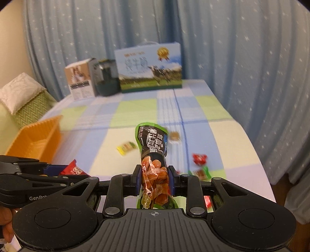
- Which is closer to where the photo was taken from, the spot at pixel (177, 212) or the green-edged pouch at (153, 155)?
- The spot at pixel (177, 212).
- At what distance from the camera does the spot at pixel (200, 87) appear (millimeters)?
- 612 millimeters.
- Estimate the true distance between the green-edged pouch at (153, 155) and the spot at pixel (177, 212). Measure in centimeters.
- 8.7 centimeters.
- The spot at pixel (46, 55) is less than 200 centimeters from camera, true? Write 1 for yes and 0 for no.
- 1
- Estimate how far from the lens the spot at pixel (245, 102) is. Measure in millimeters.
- 709 millimeters.
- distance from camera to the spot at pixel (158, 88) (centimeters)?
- 62.0 centimeters.
